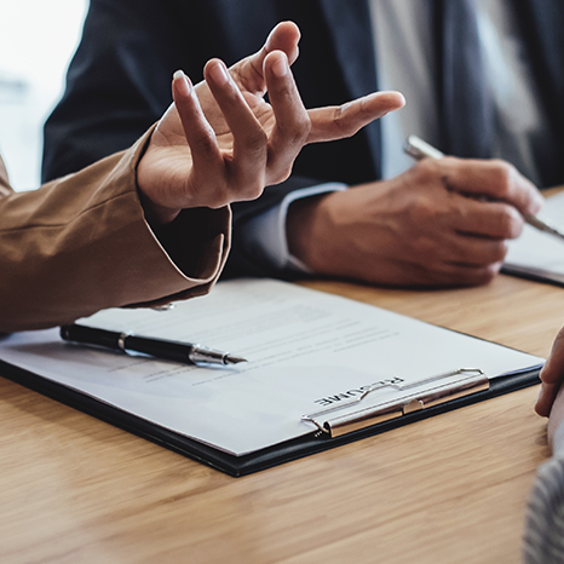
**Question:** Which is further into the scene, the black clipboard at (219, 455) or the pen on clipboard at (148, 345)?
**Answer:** The pen on clipboard

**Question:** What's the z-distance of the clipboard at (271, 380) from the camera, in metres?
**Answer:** 0.842 metres

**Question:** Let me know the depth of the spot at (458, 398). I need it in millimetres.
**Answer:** 817 millimetres

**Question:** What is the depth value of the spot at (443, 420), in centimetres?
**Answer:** 79.6 centimetres

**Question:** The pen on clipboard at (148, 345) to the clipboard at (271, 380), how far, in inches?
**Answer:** 4.2 inches

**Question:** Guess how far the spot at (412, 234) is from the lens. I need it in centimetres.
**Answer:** 109.6 centimetres

